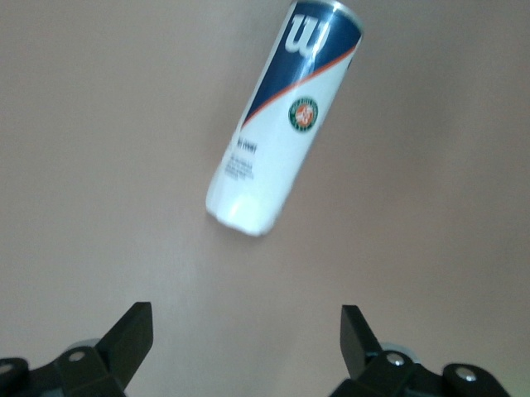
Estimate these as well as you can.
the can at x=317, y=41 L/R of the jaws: right
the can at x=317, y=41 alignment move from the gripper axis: 52 millimetres right, 187 millimetres up
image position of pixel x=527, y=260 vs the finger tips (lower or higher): higher
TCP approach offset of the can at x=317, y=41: 120 millimetres
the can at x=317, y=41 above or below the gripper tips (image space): above
